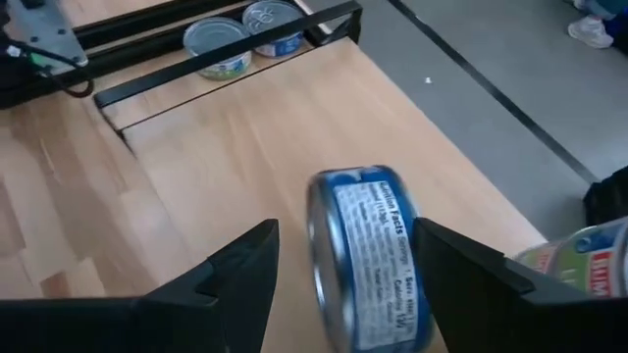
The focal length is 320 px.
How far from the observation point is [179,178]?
20.2 centimetres

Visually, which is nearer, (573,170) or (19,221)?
(19,221)

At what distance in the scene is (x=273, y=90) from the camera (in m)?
0.243

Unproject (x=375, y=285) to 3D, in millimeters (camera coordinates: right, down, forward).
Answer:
(19, 38, 111)

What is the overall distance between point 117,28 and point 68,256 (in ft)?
1.018

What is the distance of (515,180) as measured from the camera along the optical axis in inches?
57.36

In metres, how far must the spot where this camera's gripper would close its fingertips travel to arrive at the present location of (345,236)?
0.005

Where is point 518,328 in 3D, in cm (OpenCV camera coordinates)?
(3.6, 2.8, 5.8)

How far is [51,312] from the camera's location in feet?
0.115

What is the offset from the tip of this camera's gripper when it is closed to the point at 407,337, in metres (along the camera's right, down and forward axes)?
(0.021, 0.040, 0.006)

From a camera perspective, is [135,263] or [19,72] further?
[19,72]

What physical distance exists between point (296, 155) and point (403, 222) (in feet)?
0.386

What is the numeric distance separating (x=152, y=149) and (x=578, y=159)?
193.9 cm

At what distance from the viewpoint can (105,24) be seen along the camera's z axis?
43.5cm

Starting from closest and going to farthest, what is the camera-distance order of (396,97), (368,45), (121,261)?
(396,97), (121,261), (368,45)

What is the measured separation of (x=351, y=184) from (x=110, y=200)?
31.8 cm

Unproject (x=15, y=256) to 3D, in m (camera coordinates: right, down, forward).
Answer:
(-0.290, 0.075, 0.300)

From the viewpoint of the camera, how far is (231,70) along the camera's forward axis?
0.420m

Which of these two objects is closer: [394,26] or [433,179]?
[433,179]

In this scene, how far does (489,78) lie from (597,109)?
0.612 m

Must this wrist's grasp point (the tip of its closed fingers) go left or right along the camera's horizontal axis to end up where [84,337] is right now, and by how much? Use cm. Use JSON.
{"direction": "left", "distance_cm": 3.8}

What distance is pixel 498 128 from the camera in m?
1.599

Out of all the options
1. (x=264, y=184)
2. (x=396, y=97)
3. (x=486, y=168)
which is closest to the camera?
(x=264, y=184)

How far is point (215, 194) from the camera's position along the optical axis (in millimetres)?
200

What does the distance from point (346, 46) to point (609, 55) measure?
8.436ft

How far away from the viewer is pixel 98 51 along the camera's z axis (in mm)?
415

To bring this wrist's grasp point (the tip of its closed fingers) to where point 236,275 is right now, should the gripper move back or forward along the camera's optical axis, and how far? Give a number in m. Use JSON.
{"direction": "back", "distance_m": 0.043}
